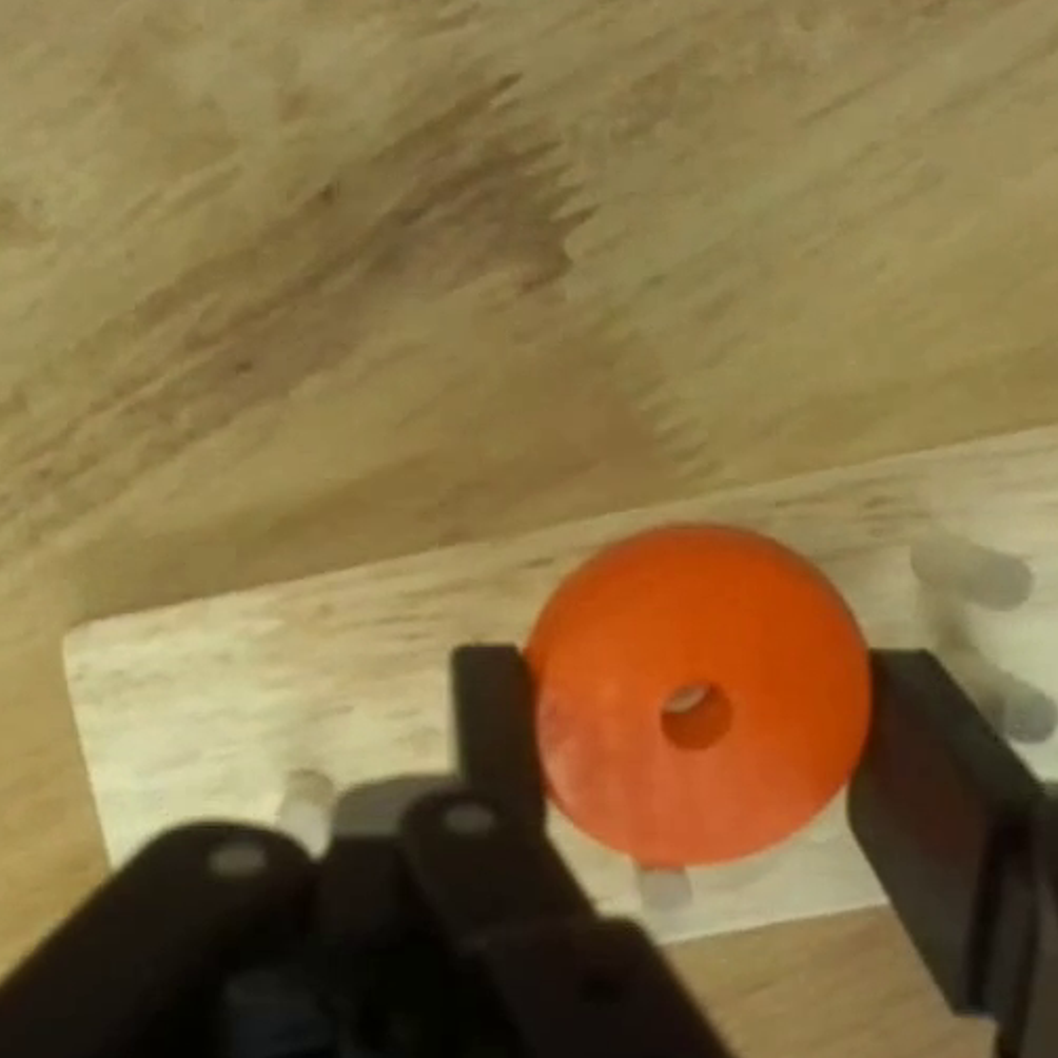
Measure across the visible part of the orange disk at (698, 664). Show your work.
True size: about 3.6 cm
Edges: (677, 524), (729, 862)
Size in the image = sqrt((729 - 677)^2 + (862 - 524)^2) = 342 px
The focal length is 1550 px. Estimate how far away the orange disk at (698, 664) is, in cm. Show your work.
Distance = focal length * true size / size in the image = 1550 * 3.6 / 342 = 16.3 cm
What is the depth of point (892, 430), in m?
0.19
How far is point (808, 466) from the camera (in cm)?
19.6
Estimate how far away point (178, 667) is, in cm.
19.9
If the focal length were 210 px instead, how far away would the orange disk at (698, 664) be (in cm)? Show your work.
Distance = focal length * true size / size in the image = 210 * 3.6 / 342 = 2.2 cm
